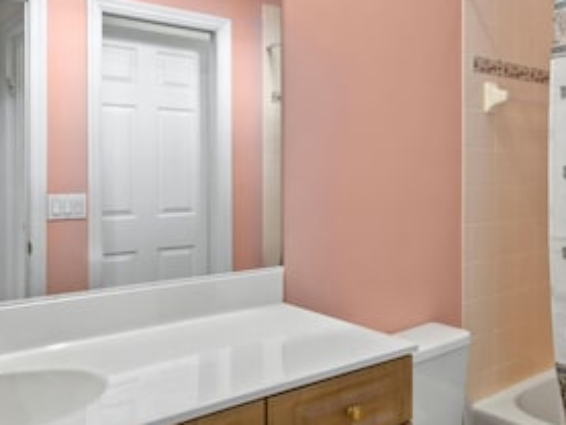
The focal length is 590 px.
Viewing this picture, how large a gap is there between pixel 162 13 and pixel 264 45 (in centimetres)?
27

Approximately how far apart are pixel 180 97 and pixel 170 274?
44 cm

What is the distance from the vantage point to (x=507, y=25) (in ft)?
7.12

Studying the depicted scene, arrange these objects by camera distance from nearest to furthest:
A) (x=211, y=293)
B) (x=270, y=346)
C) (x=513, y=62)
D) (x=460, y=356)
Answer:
(x=270, y=346), (x=211, y=293), (x=460, y=356), (x=513, y=62)

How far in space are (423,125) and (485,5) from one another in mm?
572

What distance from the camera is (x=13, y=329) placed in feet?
4.32

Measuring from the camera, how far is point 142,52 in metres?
1.47

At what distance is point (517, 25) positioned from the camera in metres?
2.20

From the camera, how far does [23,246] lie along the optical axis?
1.35 m

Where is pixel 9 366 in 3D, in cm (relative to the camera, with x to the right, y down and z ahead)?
(-50, 29, 123)

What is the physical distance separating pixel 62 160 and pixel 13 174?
0.32 ft

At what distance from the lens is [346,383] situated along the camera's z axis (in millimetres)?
1130

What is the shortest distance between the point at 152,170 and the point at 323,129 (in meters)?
0.51

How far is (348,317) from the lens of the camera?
71.4 inches

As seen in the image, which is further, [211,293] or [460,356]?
[460,356]

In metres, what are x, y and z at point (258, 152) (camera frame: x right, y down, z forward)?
(-0.06, -0.16, 1.63)

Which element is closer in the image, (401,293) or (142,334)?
(142,334)

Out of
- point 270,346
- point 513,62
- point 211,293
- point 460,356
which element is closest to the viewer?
point 270,346

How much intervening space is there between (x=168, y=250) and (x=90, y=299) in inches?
8.2

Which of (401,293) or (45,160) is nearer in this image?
(45,160)

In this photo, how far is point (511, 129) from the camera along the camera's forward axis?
220 cm

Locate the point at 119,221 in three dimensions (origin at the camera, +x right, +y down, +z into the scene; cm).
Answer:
(-36, 2, 145)

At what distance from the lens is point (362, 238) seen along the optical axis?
1.83m
